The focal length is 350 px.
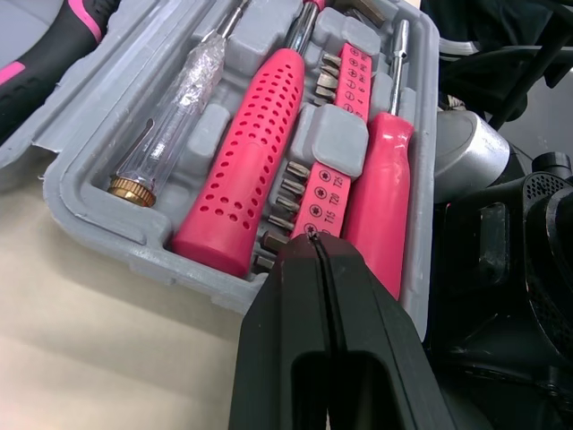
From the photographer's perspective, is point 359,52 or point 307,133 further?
point 359,52

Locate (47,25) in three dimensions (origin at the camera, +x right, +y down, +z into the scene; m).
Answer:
(-0.077, -0.062, 0.112)

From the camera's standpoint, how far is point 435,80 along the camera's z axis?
17.7cm

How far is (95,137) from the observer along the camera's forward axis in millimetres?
94

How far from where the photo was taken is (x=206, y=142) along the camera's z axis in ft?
0.369

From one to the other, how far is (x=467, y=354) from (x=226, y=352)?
3.38 inches

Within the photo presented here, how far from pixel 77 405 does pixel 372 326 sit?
7.5 cm

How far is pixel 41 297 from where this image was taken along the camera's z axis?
8.9 cm

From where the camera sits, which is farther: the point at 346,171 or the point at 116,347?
the point at 346,171

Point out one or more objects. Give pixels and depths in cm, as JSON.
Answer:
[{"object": "pink-handled screwdriver", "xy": [246, 171], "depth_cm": 10.6}]

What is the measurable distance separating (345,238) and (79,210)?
77 millimetres

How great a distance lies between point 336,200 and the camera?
11.9cm

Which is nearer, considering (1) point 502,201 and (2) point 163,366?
(2) point 163,366

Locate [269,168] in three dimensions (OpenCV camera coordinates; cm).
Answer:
(-0.5, -1.5, 11.3)

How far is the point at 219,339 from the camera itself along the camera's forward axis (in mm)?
100

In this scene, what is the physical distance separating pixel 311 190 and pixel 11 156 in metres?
0.083

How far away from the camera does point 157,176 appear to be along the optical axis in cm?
10.4

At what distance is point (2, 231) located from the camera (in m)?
0.089
